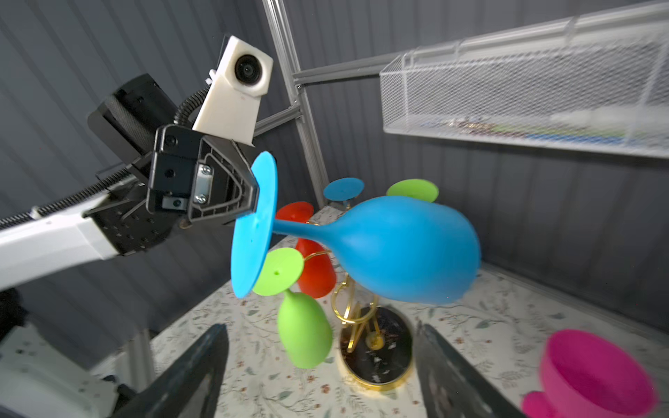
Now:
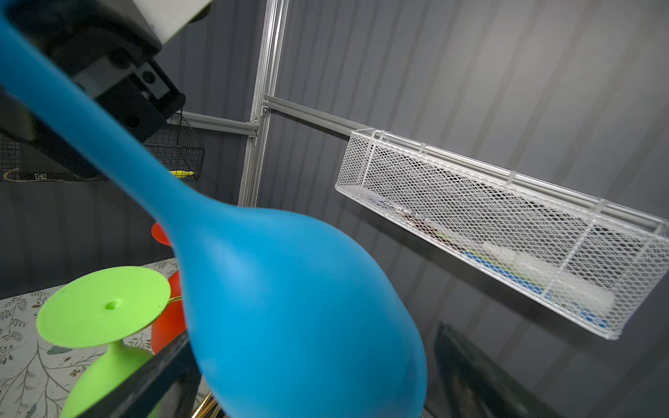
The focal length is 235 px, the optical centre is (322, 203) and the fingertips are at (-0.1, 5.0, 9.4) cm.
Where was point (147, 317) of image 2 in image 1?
[297, 272]
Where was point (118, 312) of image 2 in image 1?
[282, 274]
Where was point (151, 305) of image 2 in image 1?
[294, 266]
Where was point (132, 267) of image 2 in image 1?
[276, 250]
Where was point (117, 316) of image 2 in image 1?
[282, 276]
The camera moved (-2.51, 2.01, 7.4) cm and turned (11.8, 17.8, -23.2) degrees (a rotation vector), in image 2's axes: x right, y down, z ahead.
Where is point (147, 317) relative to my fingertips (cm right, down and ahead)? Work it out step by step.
Match in image 1: (297, 272)
Lens distortion: small, but non-square pixels can throw off triangulation
Depth by eye ≈ 17.8 cm
Right of the camera ≈ -13.2 cm
Down from the camera ≈ 8.1 cm
From the fingertips = (right, down, depth) - fingertips = (-13.2, 8.1, 17.8) - (-0.1, 5.0, 9.4) = (-13.1, 3.1, 8.4) cm
If I closed now, would that point be between the fingertips? no
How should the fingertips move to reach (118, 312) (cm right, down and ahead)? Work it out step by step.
Match in image 1: (282, 274)
Lens distortion: small, but non-square pixels can throw off triangulation
Depth by eye ≈ 17.7 cm
Right of the camera ≈ -15.3 cm
Down from the camera ≈ 7.7 cm
From the fingertips = (right, down, depth) - fingertips = (-15.3, 7.7, 17.7) - (-0.1, 5.0, 9.4) = (-15.2, 2.7, 8.3) cm
If I closed now, would that point be between the fingertips? no
